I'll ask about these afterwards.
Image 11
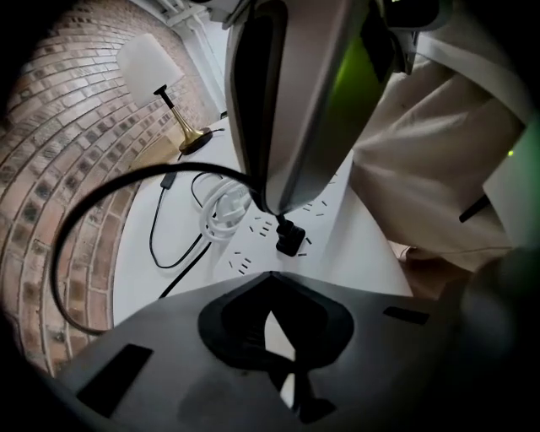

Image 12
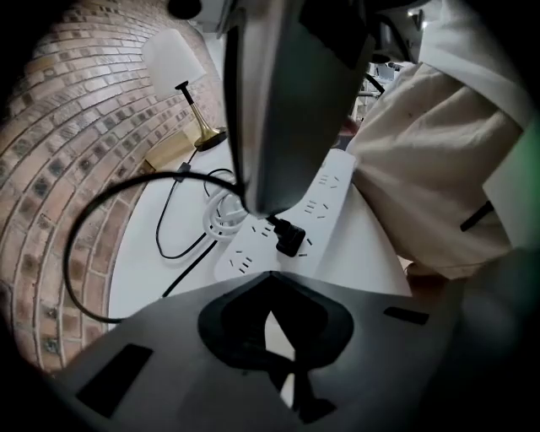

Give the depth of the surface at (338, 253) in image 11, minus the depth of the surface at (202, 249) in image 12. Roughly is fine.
-5 cm
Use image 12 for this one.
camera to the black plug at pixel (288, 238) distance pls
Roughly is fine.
12 cm
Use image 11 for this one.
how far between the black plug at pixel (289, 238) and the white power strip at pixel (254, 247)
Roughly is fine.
4 cm
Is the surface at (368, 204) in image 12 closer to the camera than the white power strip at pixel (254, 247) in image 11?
no
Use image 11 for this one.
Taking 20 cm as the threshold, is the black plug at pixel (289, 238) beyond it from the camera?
no
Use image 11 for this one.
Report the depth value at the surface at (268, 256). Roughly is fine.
13 cm
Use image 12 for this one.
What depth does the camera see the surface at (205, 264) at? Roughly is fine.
16 cm
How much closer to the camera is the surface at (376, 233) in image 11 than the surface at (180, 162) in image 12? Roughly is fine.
26 cm
